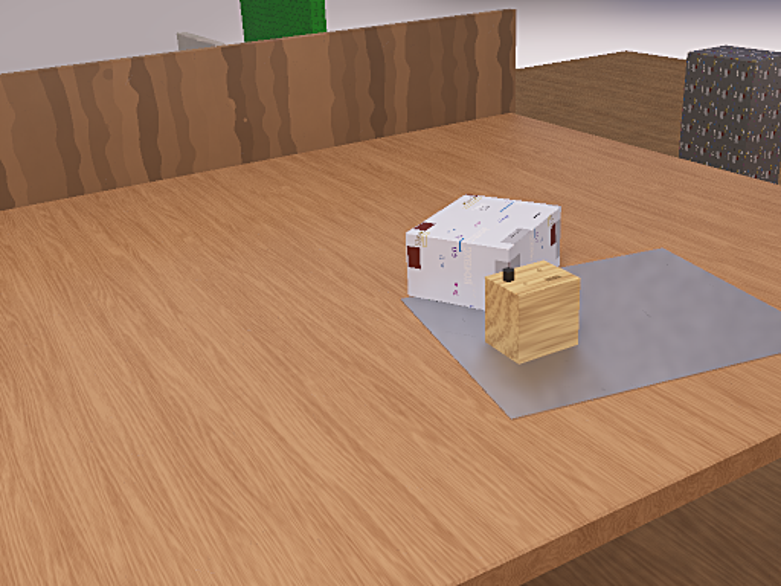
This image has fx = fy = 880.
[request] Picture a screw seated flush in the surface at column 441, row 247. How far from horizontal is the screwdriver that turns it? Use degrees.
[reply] 1 deg.
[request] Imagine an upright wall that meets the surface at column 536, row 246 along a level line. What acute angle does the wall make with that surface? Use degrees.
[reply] 0 deg.
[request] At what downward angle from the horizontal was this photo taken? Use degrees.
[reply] 24 deg.
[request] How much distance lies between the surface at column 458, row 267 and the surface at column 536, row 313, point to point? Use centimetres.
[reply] 13.3 centimetres.
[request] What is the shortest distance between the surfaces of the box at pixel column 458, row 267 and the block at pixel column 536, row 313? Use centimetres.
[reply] 3.4 centimetres.
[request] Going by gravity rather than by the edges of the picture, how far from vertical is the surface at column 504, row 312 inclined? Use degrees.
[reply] 0 deg.
